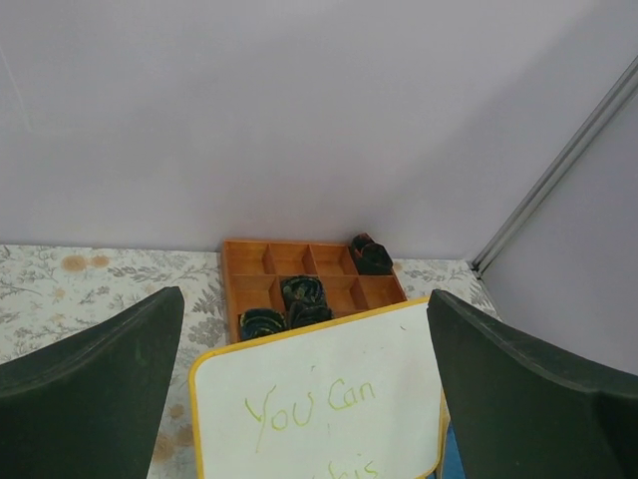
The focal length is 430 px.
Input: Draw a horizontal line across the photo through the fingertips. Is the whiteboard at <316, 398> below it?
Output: yes
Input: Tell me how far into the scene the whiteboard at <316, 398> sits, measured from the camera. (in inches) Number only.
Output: 19.3
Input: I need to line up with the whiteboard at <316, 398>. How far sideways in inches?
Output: right 0.2
